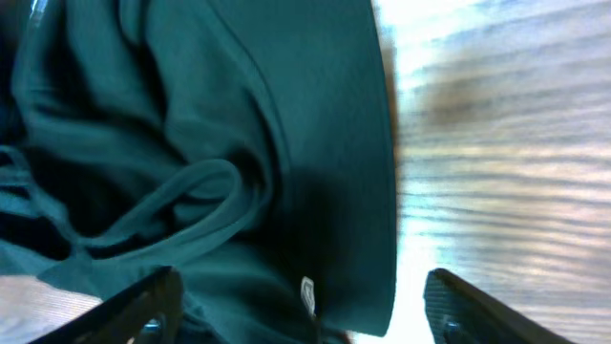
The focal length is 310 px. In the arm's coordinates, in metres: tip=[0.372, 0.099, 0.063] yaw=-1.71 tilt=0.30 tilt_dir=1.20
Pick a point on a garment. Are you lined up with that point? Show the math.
Garment: at (215, 172)
Spot straight below the gripper: (340, 198)
Error right in the picture ≈ -0.048 m
Error up in the picture ≈ 0.020 m
Picture right, in the arm's axes = (cos(yaw), sin(yaw)) = (cos(-1.71), sin(-1.71)) = (-0.139, -0.990)
Picture up, in the arm's axes = (-sin(yaw), cos(yaw)) = (0.990, -0.139)
Move = error right * picture right + error up * picture up = -0.048 * (-0.139, -0.990) + 0.020 * (0.990, -0.139) = (0.026, 0.045) m
Goal = tip + move = (0.372, 0.099) + (0.026, 0.045) = (0.398, 0.144) m
Length of the move = sqrt(0.026^2 + 0.045^2) = 0.052 m
Lined up (within 0.02 m)? 0.052 >= 0.02, so no
